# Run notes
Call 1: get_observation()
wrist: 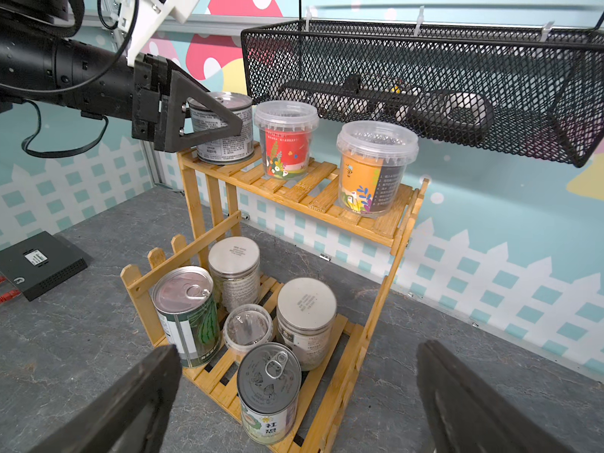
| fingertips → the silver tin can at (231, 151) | 26 cm |
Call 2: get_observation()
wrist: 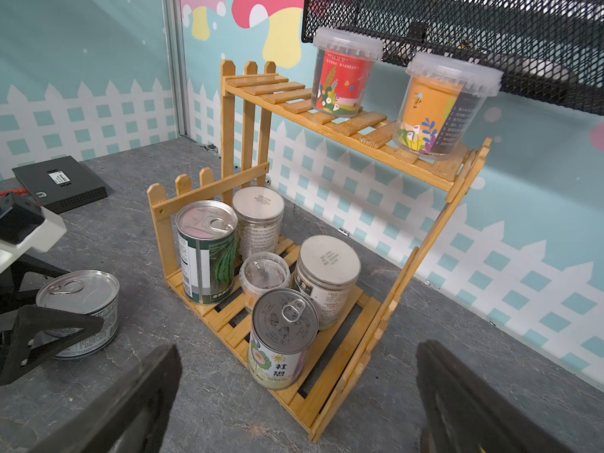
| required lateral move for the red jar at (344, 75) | Right |
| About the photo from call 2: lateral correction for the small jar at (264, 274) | Left |
